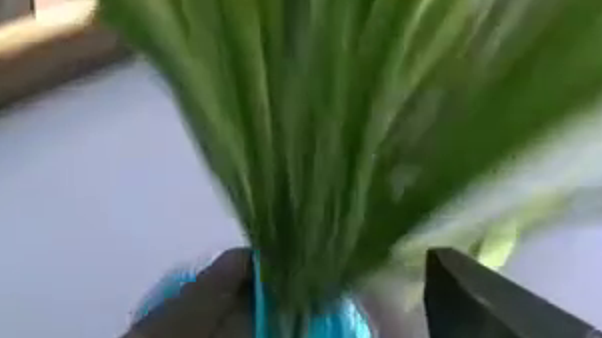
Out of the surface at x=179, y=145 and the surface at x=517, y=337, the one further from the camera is the surface at x=179, y=145.
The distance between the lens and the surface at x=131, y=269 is 0.244 metres.
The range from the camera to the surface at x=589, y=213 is 0.332 metres.
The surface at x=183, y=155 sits 0.283 metres from the camera.
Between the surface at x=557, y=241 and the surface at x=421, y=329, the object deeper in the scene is the surface at x=557, y=241.
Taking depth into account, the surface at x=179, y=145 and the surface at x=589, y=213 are 0.208 metres apart.
